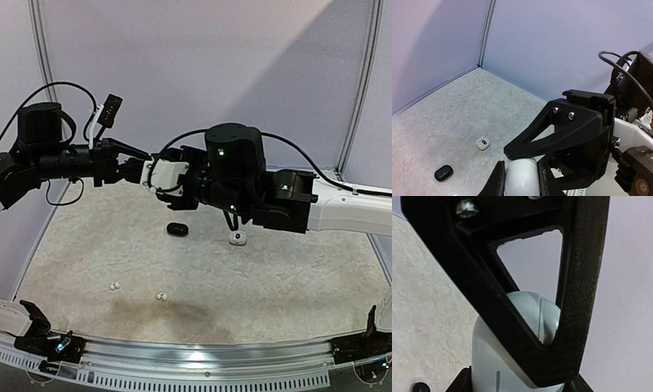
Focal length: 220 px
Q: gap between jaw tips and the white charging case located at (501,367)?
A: 25 mm
